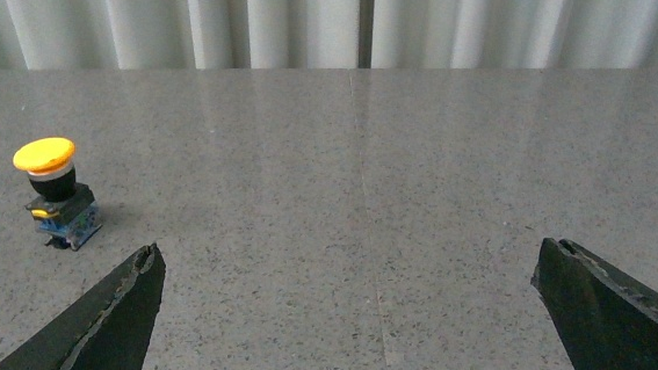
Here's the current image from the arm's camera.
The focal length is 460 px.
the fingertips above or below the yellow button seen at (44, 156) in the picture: below
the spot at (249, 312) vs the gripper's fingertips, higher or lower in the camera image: lower
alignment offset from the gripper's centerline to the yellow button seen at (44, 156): left by 18.1 cm, then down by 8.8 cm
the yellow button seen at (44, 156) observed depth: 31.2 cm
